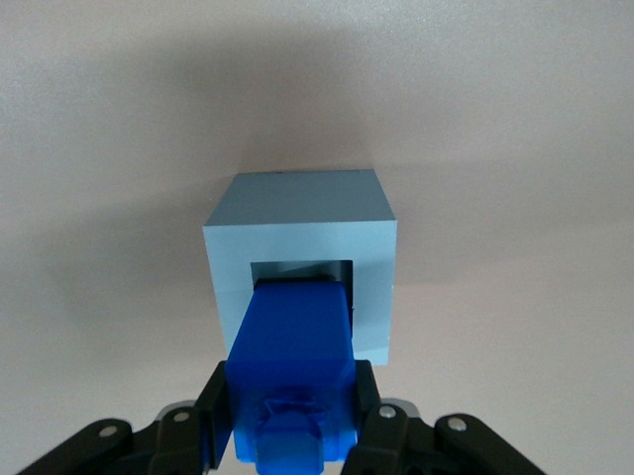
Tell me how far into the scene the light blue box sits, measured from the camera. It's about 17.7 centimeters away.
